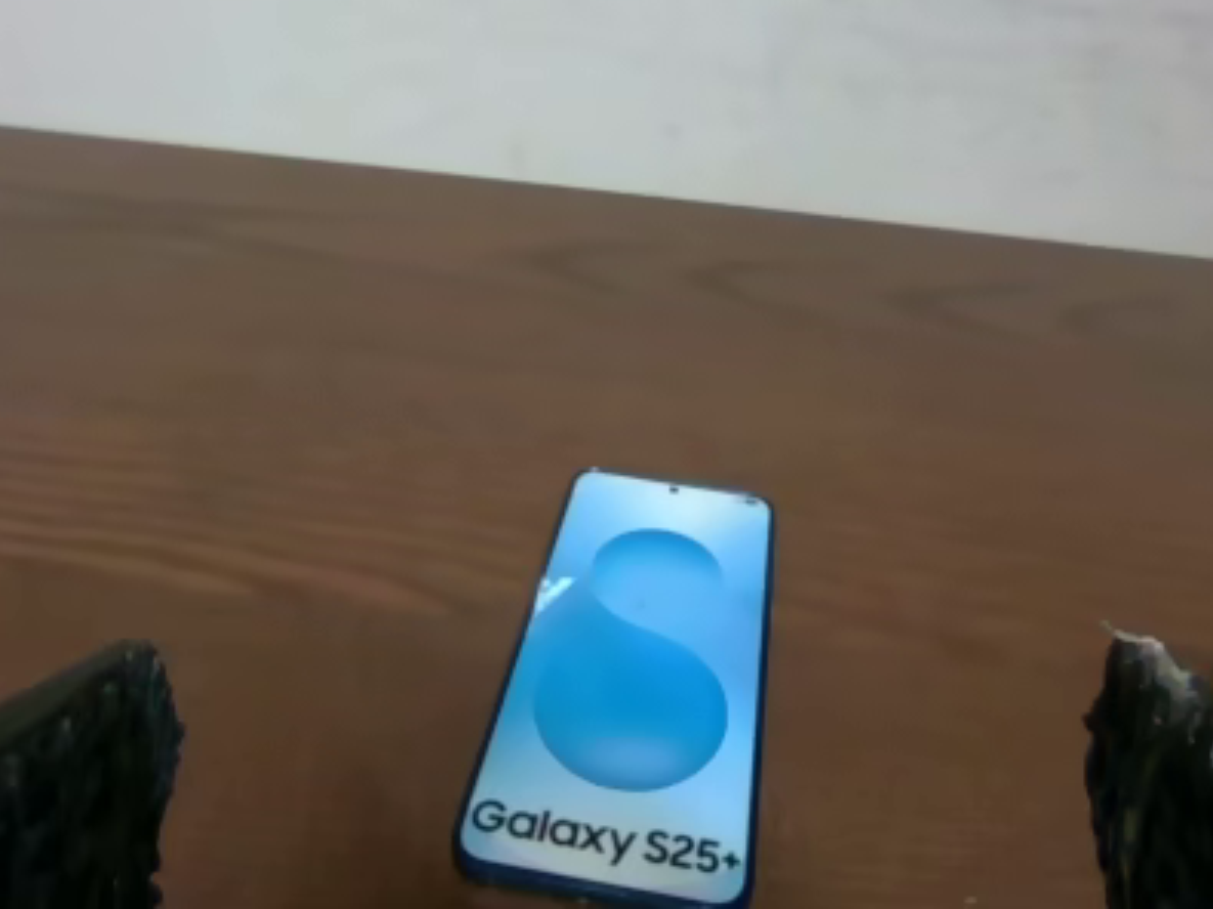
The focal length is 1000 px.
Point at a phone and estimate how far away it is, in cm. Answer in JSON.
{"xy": [615, 806], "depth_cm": 25.4}
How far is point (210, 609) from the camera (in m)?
0.303
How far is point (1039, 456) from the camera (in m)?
0.425
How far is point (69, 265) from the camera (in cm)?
46.6
